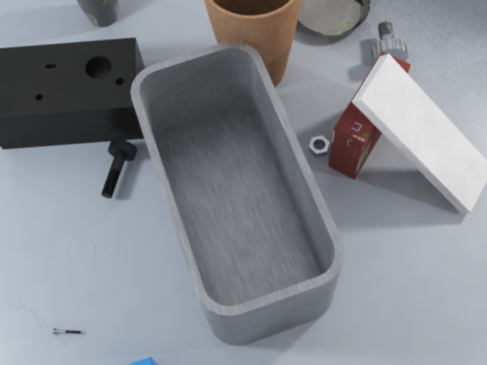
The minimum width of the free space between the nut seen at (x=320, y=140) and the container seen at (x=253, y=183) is 0.03 meters.
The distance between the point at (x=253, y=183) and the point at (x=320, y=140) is 0.08 meters.
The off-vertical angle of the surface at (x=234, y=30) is 5 deg.
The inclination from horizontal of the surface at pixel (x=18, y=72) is 0 deg.
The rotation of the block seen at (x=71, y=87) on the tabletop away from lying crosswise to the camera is 4 deg.
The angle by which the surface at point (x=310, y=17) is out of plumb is 90 deg.
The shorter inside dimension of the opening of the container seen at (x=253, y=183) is 0.11 meters.
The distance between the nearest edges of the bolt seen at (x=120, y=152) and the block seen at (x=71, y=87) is 0.01 meters.
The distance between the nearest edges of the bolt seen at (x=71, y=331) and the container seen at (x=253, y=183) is 0.12 meters.
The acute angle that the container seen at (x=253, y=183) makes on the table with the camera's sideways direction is 71 deg.
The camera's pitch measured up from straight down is 25 deg.
